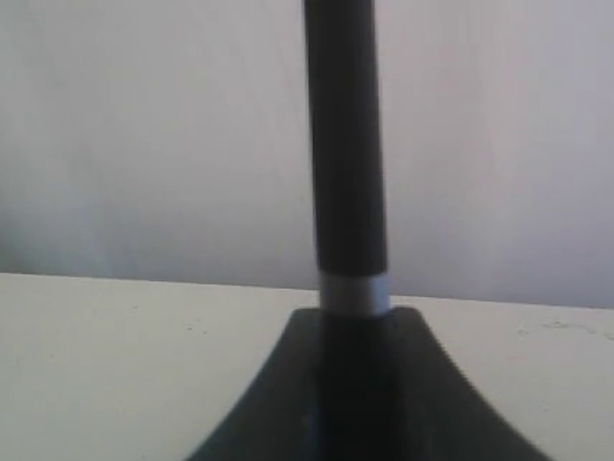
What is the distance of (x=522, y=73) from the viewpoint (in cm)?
60.3

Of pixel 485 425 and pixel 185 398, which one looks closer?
pixel 485 425

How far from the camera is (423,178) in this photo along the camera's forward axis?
0.702 m

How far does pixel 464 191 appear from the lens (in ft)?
2.259

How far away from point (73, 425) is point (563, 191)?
0.481 m

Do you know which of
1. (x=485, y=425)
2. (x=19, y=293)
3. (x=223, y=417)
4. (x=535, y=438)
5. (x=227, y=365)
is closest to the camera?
(x=485, y=425)

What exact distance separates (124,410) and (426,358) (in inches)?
23.19

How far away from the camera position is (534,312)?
0.631 metres

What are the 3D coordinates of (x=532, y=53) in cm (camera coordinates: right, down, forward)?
(19.4, -15.1, 59.1)

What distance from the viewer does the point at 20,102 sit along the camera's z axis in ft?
3.019

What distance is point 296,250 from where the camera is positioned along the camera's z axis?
0.833 meters

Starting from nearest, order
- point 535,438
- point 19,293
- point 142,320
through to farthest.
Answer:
1. point 535,438
2. point 142,320
3. point 19,293

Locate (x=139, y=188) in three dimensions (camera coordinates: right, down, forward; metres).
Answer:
(-0.210, -0.053, 0.903)

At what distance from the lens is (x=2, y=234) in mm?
1081

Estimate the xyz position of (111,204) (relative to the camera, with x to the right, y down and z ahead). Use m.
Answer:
(-0.256, -0.035, 0.944)

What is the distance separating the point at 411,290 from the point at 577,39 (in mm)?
328

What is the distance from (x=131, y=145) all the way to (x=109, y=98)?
62 millimetres

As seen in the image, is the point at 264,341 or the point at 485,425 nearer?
the point at 485,425

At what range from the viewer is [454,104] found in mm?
646

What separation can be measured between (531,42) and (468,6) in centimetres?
6.2

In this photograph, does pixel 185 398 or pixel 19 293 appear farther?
pixel 19 293

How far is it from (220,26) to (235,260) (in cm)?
29.8

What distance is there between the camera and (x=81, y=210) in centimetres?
97.7
